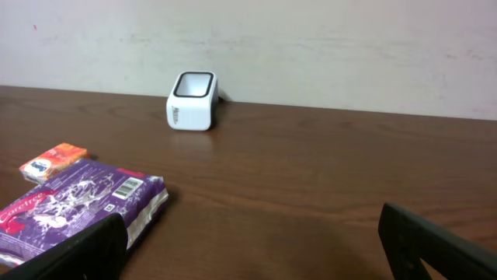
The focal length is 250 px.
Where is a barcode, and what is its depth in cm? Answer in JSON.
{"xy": [132, 183], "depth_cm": 28.1}
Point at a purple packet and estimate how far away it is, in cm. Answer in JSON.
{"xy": [95, 190], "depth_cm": 26.6}
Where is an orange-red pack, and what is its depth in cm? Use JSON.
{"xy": [52, 162], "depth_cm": 36.5}
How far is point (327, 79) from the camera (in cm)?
55.6
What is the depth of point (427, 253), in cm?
7.0
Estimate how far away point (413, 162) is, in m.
0.403
